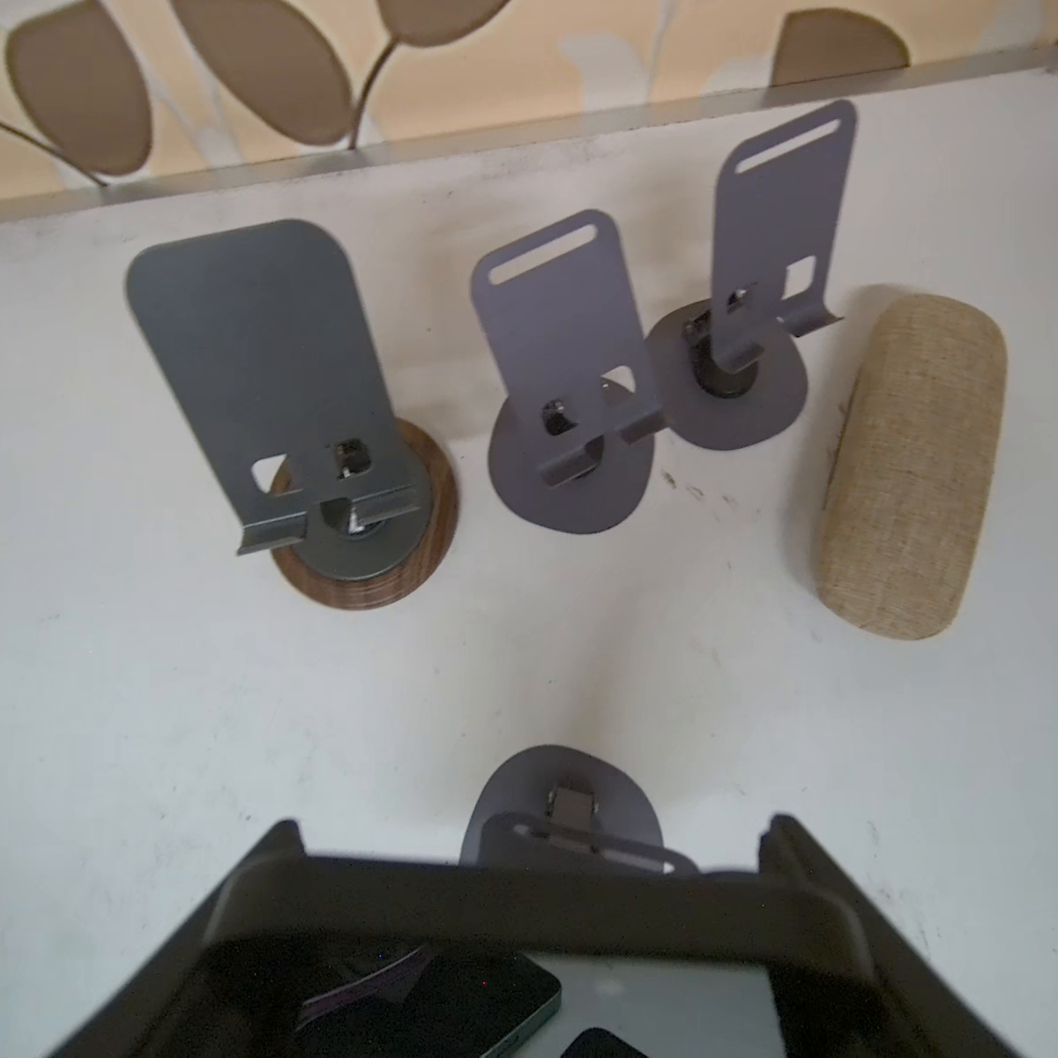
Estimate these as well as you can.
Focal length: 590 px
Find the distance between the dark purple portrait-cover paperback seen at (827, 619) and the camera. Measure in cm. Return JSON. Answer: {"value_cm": null}
Point to a grey phone stand, then give the depth in cm. Return JSON. Answer: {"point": [563, 807], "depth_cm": 24.3}
The beige case: how long in cm? Return JSON. Answer: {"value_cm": 15.8}
